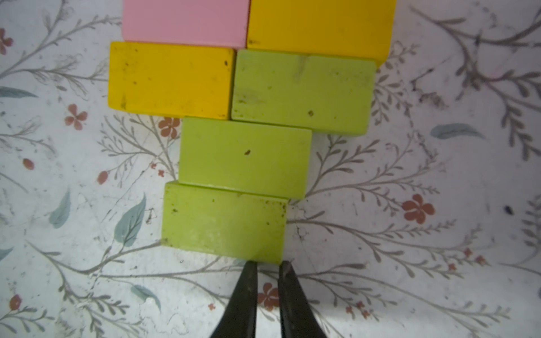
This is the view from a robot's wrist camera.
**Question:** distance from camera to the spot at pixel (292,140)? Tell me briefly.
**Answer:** The spot at pixel (292,140) appears at a camera distance of 0.085 metres.

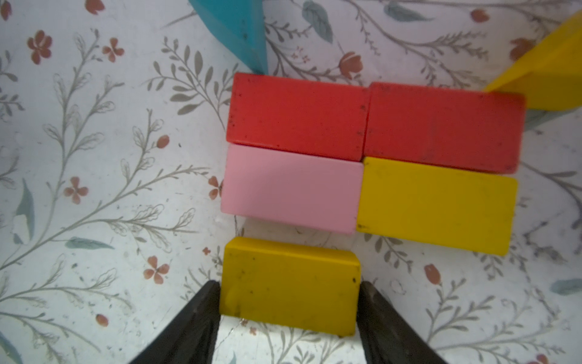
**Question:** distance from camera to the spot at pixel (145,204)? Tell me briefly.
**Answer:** The spot at pixel (145,204) appears at a camera distance of 0.112 metres.

